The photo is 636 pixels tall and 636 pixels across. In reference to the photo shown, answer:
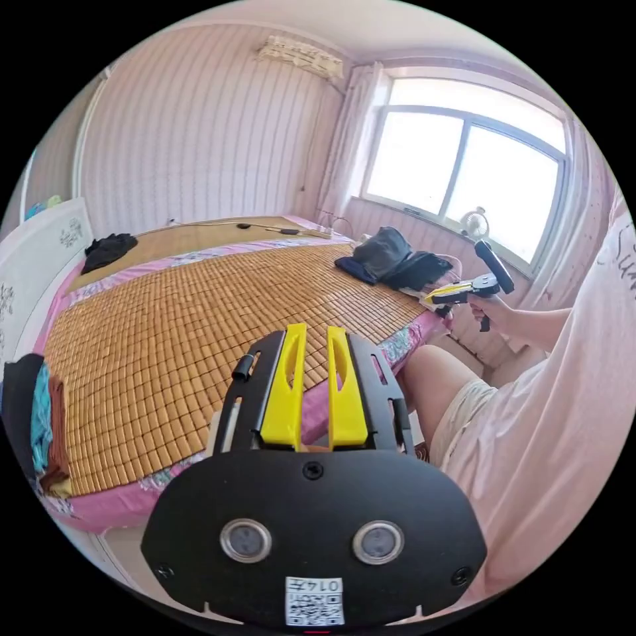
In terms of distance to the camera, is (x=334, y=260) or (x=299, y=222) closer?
(x=334, y=260)

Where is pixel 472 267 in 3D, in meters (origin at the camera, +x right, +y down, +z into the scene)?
(1.315, -0.493, 1.255)

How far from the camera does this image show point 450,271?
2.651 ft

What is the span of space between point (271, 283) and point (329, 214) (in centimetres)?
168.8

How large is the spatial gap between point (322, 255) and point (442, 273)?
67.3 cm

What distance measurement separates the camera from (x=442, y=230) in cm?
134.7

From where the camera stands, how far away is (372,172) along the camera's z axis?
1661 mm

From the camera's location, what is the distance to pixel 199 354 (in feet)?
1.304

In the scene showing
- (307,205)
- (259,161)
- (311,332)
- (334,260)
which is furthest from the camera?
(307,205)

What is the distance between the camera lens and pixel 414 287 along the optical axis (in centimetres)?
81.7

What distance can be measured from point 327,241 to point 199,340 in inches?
45.99

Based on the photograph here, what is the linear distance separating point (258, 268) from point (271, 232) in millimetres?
671

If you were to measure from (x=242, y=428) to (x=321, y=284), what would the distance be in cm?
76.1

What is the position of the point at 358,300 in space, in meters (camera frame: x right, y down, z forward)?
(0.153, -0.097, 0.752)

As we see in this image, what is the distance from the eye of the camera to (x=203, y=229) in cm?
117.6

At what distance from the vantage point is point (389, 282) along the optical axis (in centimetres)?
89.8

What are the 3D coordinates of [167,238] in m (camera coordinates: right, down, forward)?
(-1.100, -0.610, 0.979)

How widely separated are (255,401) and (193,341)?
0.466 m

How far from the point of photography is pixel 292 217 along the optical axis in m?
1.839

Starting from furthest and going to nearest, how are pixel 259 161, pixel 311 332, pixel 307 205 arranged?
pixel 307 205, pixel 259 161, pixel 311 332

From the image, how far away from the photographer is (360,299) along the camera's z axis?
763 mm

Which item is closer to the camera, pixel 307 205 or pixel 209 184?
pixel 209 184

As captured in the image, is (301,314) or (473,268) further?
(473,268)
